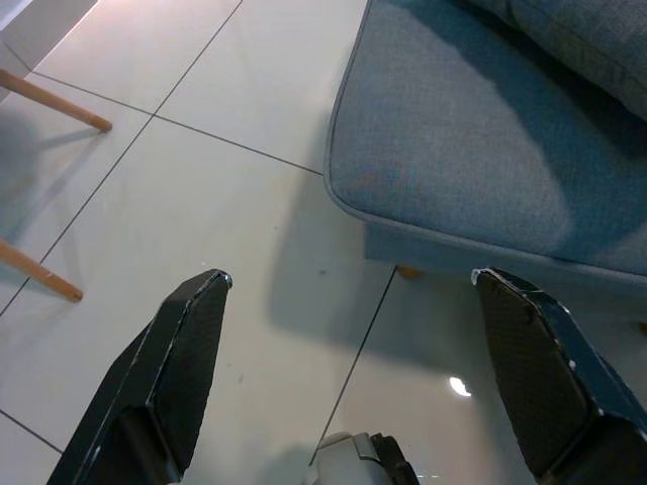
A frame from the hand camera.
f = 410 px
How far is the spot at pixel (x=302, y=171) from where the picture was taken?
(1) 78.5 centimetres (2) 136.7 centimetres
1
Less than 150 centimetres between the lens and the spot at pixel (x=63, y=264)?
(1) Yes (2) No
1
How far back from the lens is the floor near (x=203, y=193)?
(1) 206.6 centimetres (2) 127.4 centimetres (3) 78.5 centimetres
3
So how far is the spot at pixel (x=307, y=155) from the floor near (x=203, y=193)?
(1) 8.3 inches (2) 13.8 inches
1
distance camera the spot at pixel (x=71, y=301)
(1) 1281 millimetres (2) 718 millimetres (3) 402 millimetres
2
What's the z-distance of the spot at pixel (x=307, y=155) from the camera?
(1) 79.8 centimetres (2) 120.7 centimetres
1
